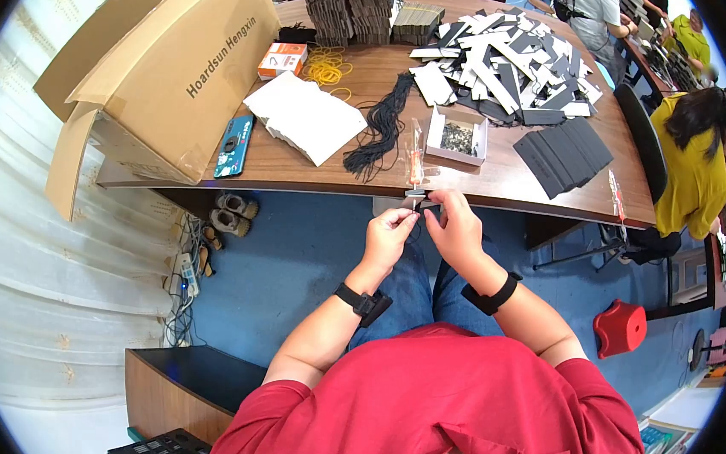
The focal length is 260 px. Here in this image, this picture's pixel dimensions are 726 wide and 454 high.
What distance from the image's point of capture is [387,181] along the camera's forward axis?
17.33 inches

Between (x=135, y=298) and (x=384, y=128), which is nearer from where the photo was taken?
(x=384, y=128)

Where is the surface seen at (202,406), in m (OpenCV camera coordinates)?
(-0.433, 0.495, 0.495)

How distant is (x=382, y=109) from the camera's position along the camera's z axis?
48.0cm

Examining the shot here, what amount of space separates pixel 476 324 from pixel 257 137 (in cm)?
61.5

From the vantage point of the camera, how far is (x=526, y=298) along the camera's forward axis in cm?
32.8

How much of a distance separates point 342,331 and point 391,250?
0.151 metres

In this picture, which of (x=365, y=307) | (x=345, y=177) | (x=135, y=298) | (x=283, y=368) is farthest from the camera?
(x=135, y=298)

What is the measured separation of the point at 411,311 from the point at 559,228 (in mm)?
1053

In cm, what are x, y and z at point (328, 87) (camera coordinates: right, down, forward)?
(-7.5, -31.1, 52.6)

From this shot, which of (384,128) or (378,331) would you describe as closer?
(384,128)

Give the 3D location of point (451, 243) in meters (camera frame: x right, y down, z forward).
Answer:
(0.129, 0.024, 0.370)

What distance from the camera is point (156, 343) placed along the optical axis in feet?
3.148

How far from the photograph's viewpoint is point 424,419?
0.177 metres

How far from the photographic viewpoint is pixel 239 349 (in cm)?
108.8

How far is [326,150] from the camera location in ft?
1.514

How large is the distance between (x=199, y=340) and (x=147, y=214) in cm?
69.4

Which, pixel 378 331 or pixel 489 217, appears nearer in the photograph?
pixel 378 331

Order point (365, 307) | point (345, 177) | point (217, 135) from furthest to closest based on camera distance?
point (217, 135)
point (345, 177)
point (365, 307)

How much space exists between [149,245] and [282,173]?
965 millimetres

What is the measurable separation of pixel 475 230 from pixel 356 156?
23.6 centimetres

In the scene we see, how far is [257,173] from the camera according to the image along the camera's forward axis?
478mm

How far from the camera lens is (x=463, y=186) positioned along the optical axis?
415 mm
